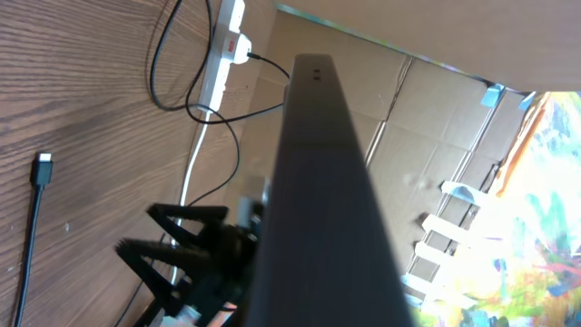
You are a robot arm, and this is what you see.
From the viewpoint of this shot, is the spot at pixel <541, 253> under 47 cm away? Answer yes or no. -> No.
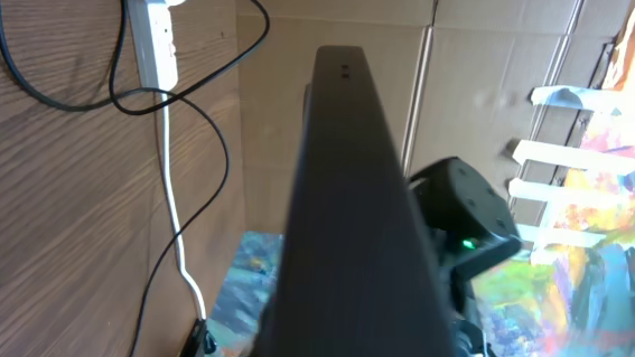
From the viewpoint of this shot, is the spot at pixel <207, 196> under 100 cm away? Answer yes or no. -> Yes.
